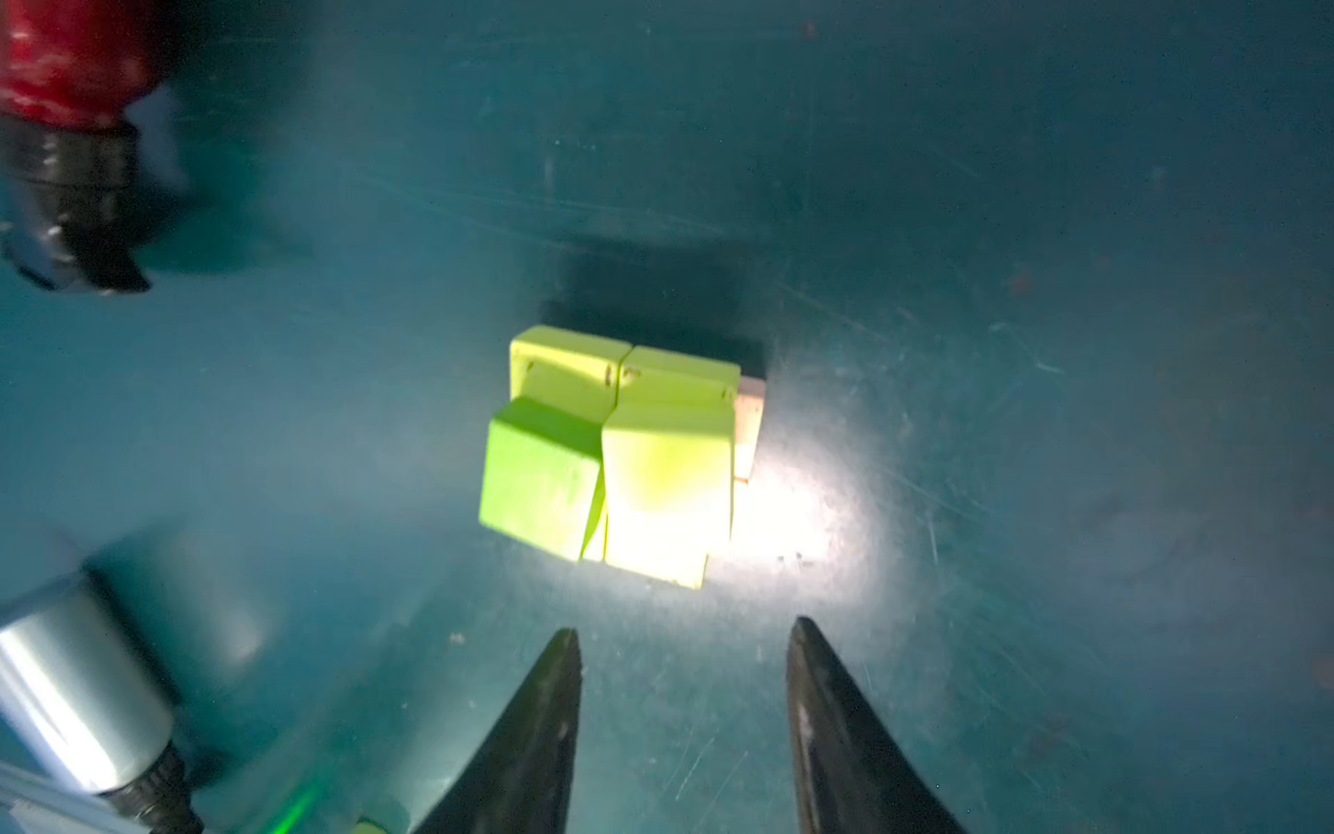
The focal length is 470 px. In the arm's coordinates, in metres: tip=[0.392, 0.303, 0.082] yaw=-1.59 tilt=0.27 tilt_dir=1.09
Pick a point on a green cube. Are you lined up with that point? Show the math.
Green cube: pixel (544, 491)
Going straight down, the gripper lands at: (691, 559)
Offset right in the image ~ -0.036 m
Offset up in the image ~ 0.016 m
Image right, in the arm's axes = (cos(yaw), sin(yaw)) = (cos(-1.59), sin(-1.59)) = (-0.019, -1.000)
Image up, in the arm's axes = (-sin(yaw), cos(yaw)) = (1.000, -0.019)
Move = offset right * image right + offset up * image up = -0.036 * (-0.019, -1.000) + 0.016 * (1.000, -0.019) = (0.017, 0.036) m
Goal = tip + move = (0.392, 0.303) + (0.017, 0.036) = (0.409, 0.339) m
Distance to move = sqrt(0.017**2 + 0.036**2) = 0.040 m
Lined up (within 0.02 m)? 0.040 >= 0.02, so no
